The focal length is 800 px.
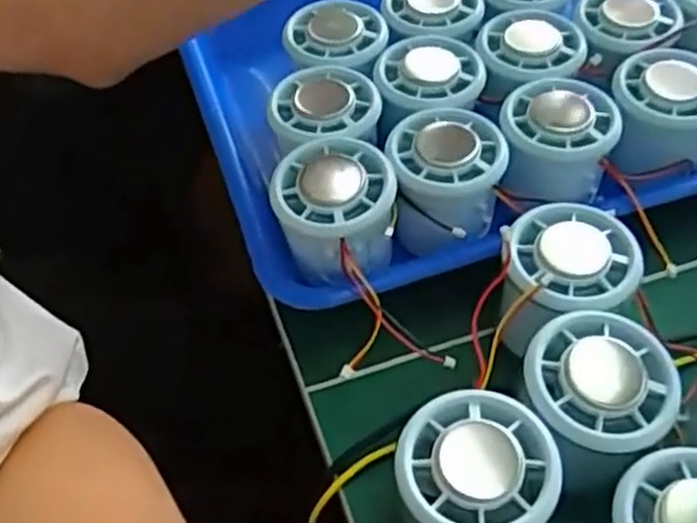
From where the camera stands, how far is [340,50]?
42.2 cm

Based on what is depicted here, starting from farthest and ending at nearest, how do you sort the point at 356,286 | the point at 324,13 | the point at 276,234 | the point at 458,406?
the point at 324,13 > the point at 276,234 > the point at 356,286 > the point at 458,406

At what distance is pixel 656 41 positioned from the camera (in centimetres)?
41.3

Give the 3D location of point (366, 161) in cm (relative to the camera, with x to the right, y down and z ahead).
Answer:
(0.8, -4.6, 36.8)

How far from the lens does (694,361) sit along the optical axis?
1.195ft

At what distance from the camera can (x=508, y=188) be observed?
372 millimetres

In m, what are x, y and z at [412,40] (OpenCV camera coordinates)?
(0.034, -0.118, 0.425)

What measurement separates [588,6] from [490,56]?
2.74 inches

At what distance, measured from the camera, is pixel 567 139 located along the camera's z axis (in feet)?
1.213

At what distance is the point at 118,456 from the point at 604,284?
0.208 m

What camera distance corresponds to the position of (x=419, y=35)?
428 millimetres

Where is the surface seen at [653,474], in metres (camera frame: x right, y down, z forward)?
(0.106, 0.074, 0.277)

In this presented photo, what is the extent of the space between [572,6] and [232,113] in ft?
0.649

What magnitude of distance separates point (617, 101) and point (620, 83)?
11 mm

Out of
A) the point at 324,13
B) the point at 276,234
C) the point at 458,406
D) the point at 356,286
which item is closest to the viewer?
the point at 458,406

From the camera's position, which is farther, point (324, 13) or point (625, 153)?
point (324, 13)

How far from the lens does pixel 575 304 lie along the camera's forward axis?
0.320 meters

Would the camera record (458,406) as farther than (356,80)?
No

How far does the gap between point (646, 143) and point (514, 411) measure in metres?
0.165

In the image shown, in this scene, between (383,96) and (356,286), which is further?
(383,96)

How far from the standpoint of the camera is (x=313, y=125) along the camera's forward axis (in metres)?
0.387

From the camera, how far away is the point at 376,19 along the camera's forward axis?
1.430ft

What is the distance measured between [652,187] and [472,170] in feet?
0.307
